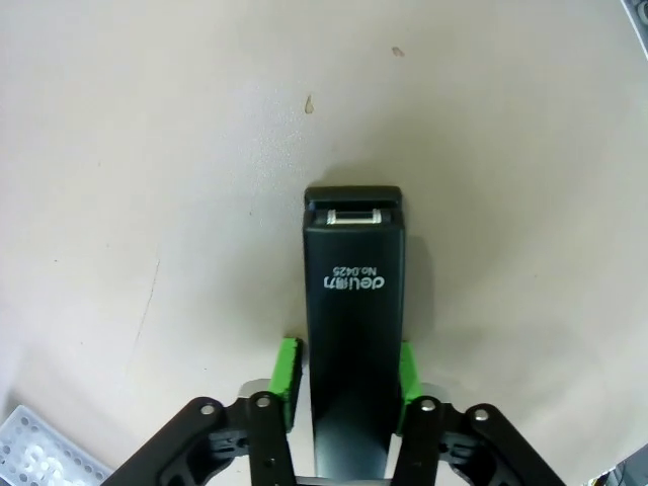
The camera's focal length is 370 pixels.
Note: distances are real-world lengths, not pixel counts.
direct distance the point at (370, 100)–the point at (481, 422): 10.5 centimetres
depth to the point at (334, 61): 10.6 centimetres
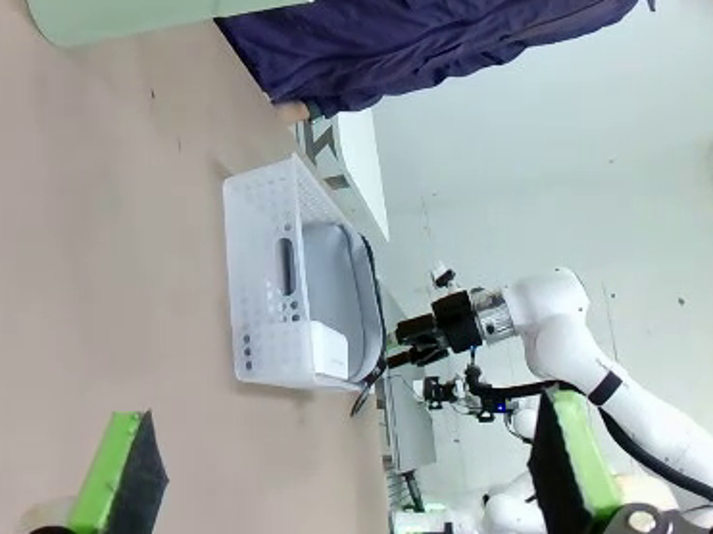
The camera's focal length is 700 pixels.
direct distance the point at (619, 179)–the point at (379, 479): 292.4 centimetres
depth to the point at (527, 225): 369.5 centimetres
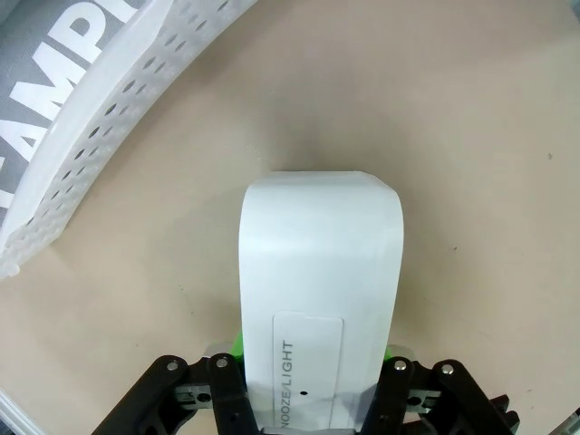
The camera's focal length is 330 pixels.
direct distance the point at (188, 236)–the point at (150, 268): 3.2 centimetres
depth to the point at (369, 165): 15.8 centimetres
